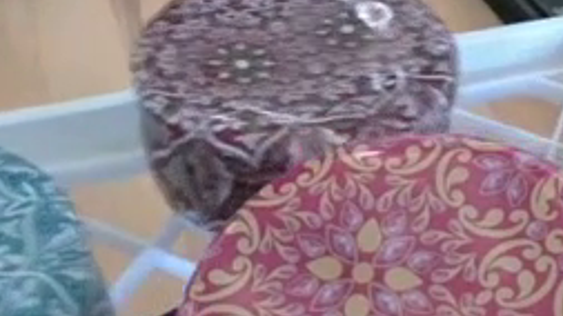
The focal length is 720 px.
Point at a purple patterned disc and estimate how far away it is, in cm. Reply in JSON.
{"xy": [299, 58], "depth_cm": 13.1}
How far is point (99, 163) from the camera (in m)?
0.165
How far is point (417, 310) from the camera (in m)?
0.085
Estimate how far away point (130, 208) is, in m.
0.347
